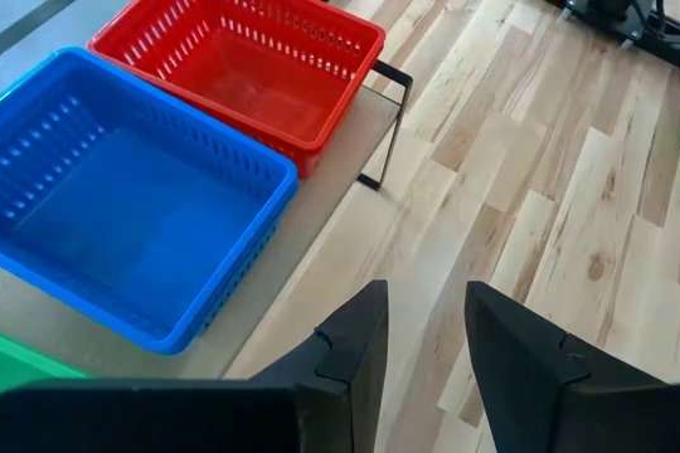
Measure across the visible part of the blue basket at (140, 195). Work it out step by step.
True span ≈ 11.7 cm
Edge pixels: (60, 299), (171, 95)
Apparent span = √((171 − 60)² + (299 − 95)²) = 232 px
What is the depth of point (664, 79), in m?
0.626
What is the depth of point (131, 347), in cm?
23.7
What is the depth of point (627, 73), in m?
0.617
